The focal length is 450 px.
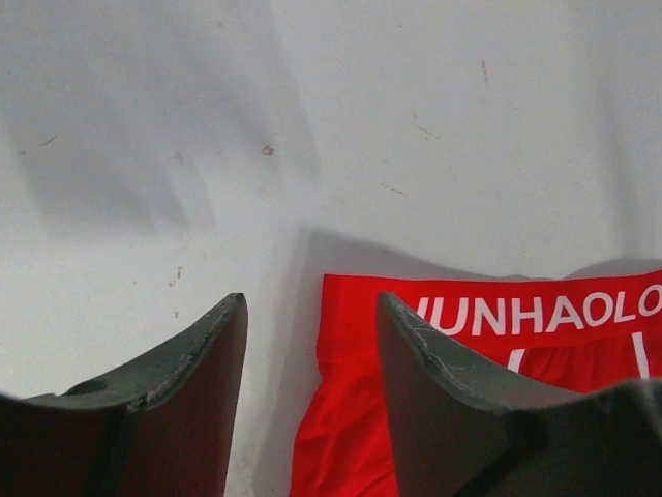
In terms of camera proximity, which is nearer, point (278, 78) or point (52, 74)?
point (52, 74)

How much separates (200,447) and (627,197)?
0.860ft

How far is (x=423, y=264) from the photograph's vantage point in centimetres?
21.0

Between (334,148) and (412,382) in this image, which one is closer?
(412,382)

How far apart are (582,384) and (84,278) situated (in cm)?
25.1

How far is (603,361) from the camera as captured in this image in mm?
251

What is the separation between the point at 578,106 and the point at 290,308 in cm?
17.7

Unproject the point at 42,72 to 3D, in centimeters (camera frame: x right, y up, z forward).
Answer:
(-9.3, 5.7, 13.9)

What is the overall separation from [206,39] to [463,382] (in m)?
0.142

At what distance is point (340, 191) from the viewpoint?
187mm

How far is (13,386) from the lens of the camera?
0.154 metres

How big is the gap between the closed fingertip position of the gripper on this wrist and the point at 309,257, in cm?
4.2

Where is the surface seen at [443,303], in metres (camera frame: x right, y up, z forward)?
(0.052, -0.026, 0.209)

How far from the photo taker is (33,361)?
15.5cm

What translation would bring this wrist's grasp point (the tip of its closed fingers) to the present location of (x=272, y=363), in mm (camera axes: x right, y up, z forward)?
(-18, -30, 42)

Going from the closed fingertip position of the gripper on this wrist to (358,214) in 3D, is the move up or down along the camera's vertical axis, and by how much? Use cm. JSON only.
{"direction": "up", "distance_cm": 3.4}

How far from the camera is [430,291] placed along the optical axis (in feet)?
0.675

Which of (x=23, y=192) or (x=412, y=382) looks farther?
(x=23, y=192)

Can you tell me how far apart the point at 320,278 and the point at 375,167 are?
5.3 centimetres

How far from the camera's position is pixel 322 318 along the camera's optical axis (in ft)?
0.626

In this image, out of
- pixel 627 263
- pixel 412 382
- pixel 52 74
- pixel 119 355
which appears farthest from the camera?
pixel 627 263

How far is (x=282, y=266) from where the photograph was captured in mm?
184

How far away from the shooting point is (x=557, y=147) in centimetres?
22.8

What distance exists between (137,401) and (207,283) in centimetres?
11.2

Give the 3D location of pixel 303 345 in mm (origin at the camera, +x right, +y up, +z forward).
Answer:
(-12, -42, 195)

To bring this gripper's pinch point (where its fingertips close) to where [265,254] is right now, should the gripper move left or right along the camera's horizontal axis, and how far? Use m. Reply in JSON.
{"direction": "left", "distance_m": 0.020}

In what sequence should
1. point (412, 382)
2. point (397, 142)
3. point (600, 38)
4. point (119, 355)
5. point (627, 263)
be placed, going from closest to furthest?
point (412, 382)
point (119, 355)
point (397, 142)
point (600, 38)
point (627, 263)
